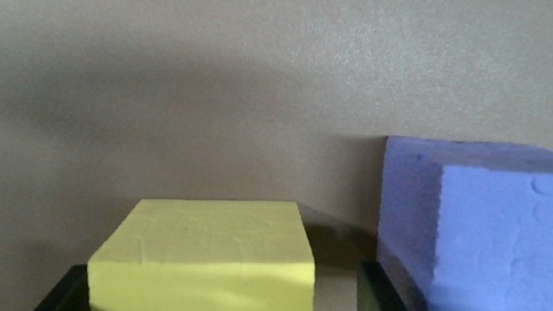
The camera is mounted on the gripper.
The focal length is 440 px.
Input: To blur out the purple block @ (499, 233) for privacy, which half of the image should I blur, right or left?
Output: right
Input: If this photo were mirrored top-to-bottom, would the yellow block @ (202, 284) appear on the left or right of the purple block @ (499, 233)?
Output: left
